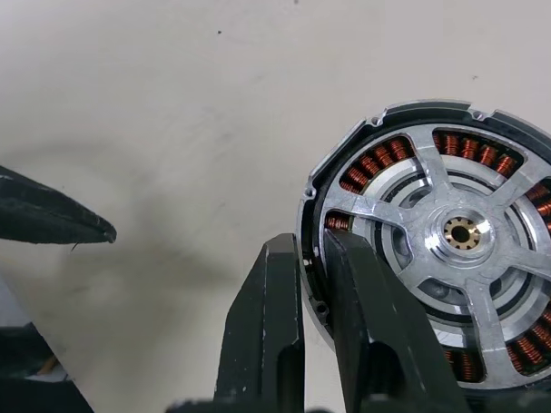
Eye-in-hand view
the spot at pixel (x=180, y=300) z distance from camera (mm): 155
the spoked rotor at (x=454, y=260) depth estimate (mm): 91
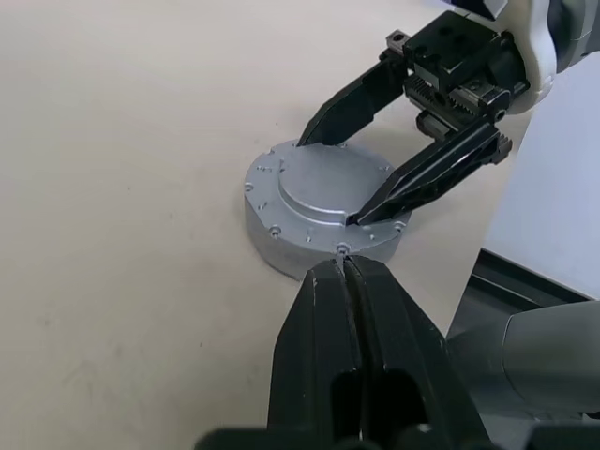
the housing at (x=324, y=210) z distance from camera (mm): 169
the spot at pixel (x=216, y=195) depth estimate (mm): 220
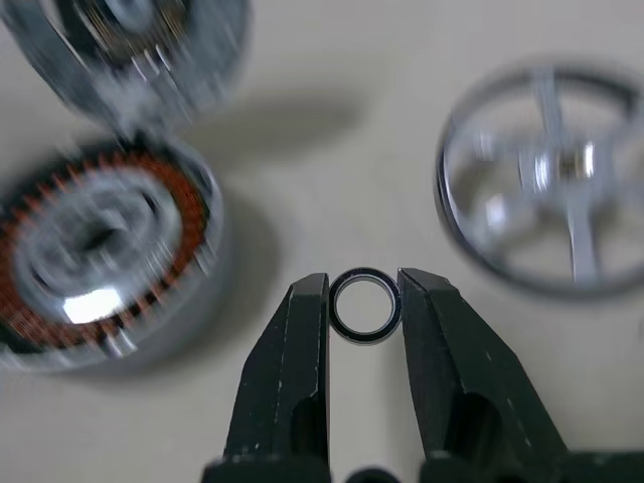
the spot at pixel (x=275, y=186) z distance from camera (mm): 165
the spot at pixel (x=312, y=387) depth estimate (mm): 61
